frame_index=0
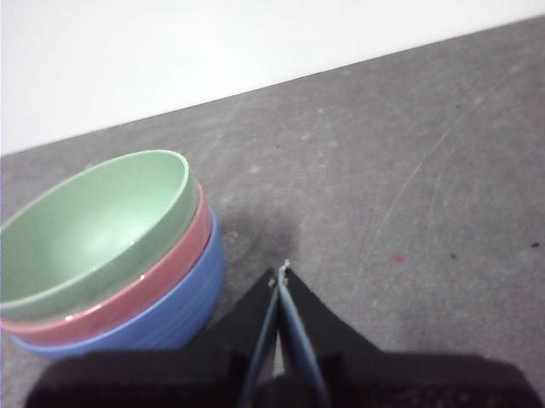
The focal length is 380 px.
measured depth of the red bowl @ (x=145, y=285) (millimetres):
212
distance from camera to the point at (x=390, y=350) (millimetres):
230
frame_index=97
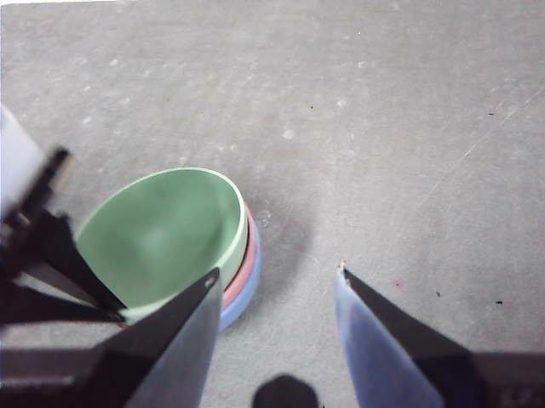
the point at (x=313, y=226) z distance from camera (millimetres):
422
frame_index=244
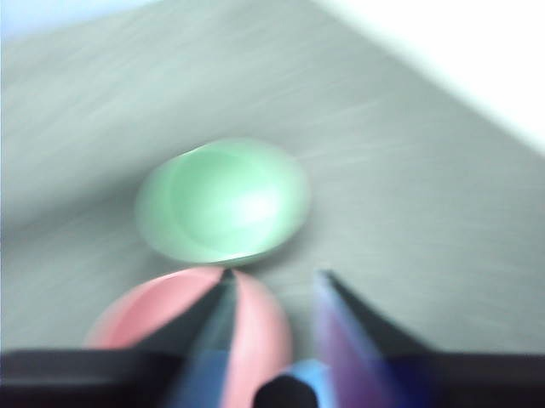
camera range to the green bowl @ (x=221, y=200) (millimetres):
455
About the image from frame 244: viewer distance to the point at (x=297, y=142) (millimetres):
551
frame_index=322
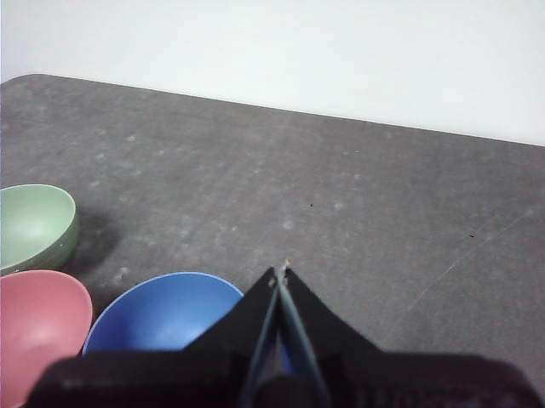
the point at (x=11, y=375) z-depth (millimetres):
376
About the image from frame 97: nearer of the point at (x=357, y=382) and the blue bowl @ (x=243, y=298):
point at (x=357, y=382)
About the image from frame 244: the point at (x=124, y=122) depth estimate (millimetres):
527
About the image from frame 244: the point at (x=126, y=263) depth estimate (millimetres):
417
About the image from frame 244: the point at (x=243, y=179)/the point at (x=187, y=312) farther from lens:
point at (x=243, y=179)
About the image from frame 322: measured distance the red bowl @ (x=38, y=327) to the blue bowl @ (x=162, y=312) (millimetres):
133
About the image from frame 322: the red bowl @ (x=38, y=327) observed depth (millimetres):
403
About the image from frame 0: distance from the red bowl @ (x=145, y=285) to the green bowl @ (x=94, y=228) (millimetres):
135
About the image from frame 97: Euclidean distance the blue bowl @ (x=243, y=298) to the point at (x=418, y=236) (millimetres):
194
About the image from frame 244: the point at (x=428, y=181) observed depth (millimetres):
541
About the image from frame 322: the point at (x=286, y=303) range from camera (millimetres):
106
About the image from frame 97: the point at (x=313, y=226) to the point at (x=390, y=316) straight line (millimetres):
328
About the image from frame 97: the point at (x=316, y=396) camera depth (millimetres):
331
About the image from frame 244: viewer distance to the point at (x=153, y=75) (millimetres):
588
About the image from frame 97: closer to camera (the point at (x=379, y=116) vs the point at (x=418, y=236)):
point at (x=418, y=236)
